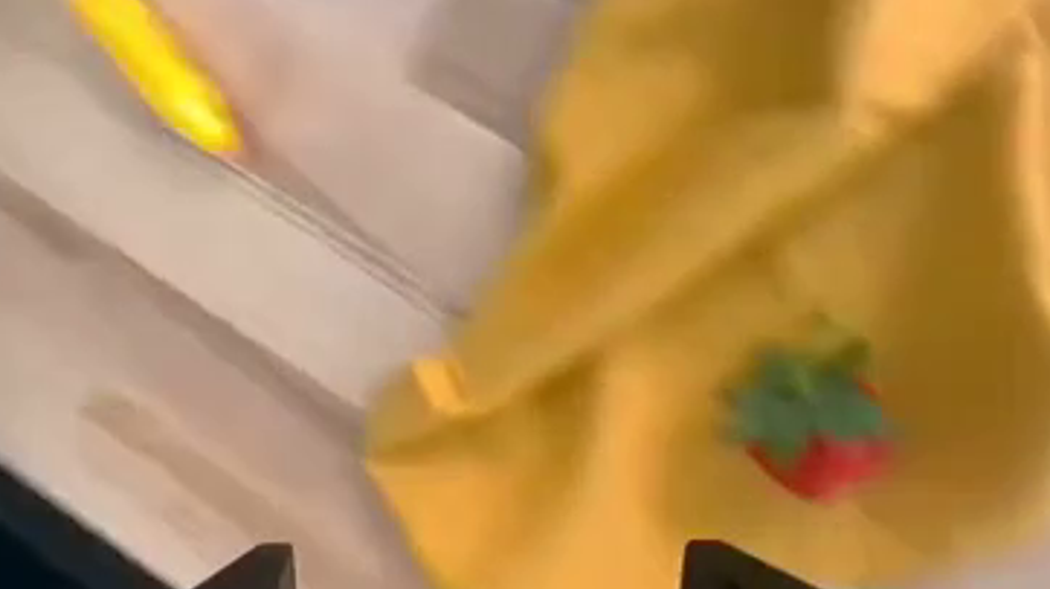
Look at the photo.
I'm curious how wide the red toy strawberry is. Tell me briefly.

Looks like 0.031 metres.

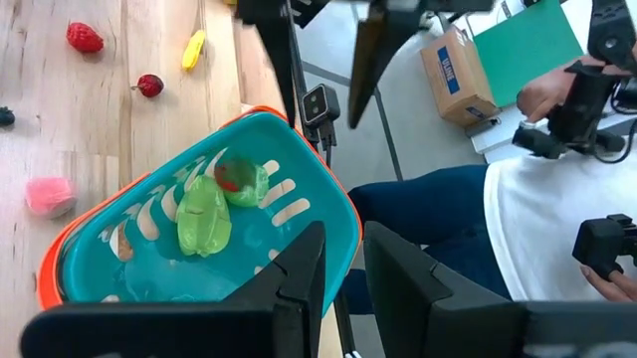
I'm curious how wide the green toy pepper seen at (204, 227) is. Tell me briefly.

Looks like 0.045 metres.

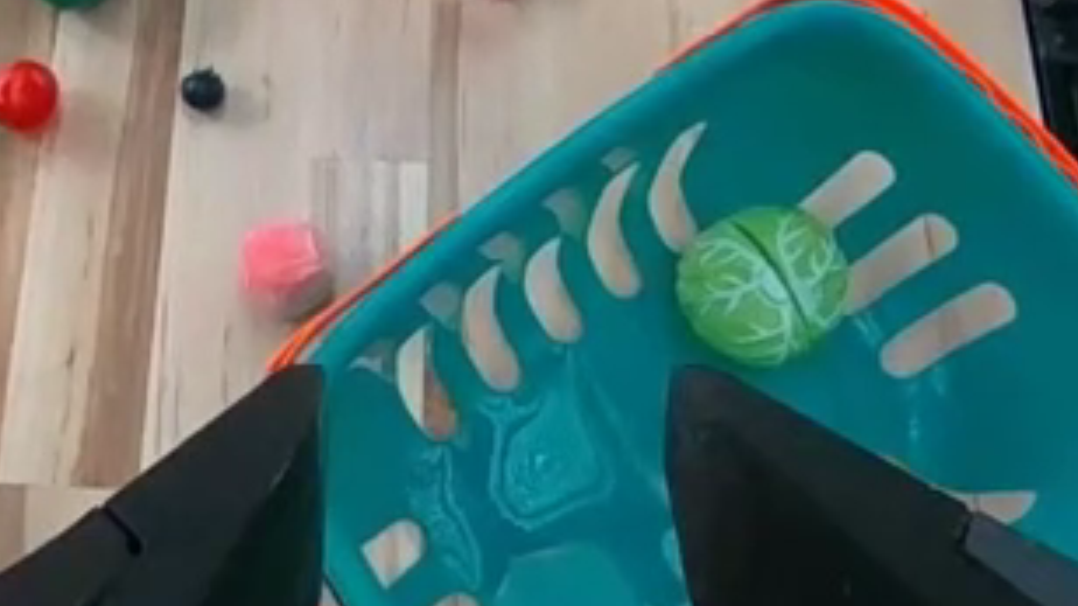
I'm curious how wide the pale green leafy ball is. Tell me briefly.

Looks like 0.052 metres.

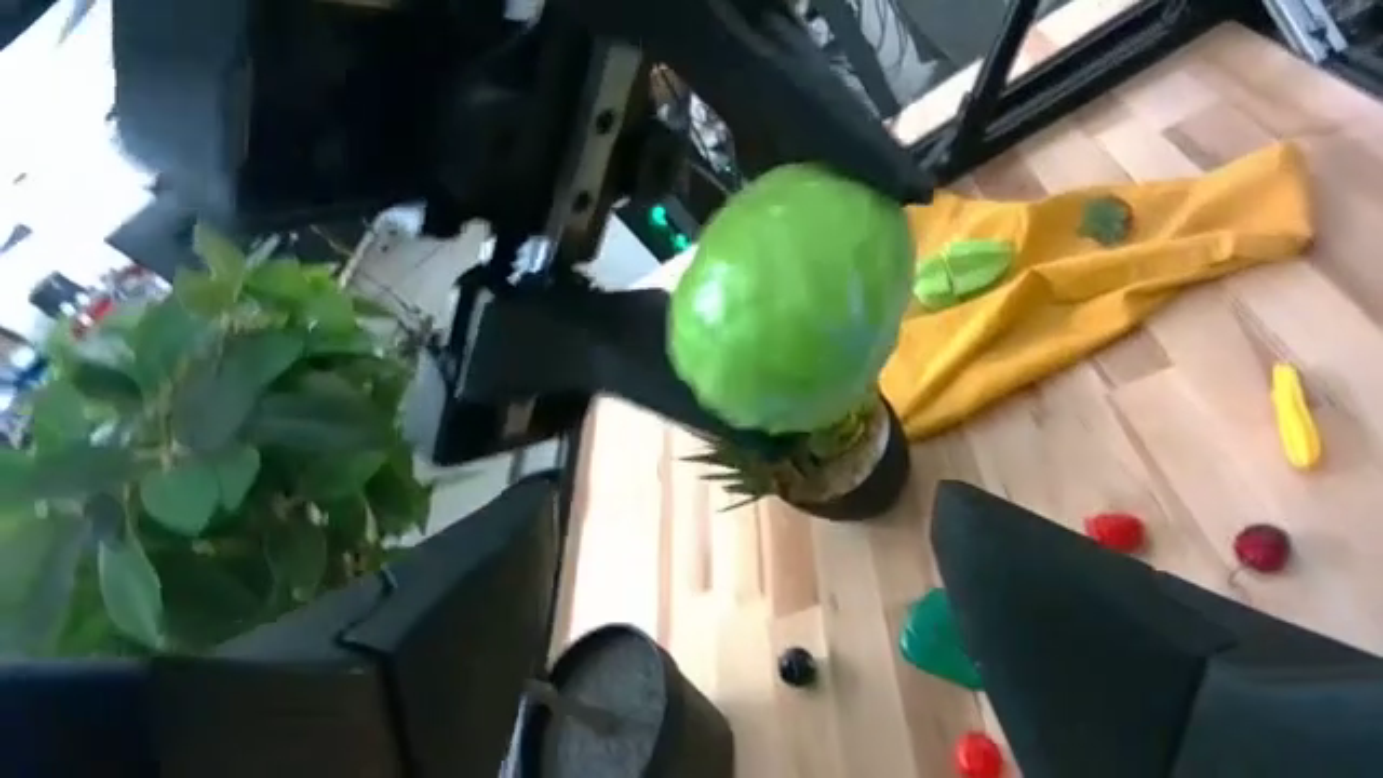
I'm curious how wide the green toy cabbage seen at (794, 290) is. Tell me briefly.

Looks like 0.037 metres.

